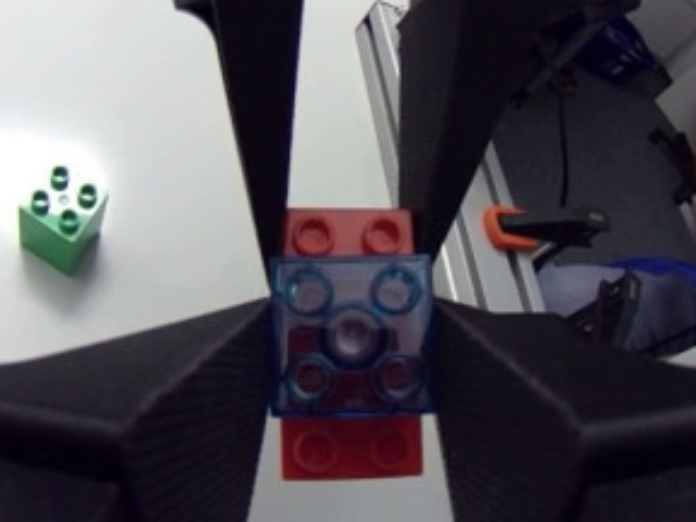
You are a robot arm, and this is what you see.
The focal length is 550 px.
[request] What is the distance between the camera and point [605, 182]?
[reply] Approximately 1941 mm.
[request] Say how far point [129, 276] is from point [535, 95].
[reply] Approximately 2014 mm.
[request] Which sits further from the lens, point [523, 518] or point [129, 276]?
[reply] Point [129, 276].
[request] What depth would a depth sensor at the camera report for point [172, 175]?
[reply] Approximately 299 mm.
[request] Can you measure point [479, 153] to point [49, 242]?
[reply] Approximately 197 mm.
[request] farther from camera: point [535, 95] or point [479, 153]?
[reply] Point [535, 95].
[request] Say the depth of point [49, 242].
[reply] Approximately 225 mm.
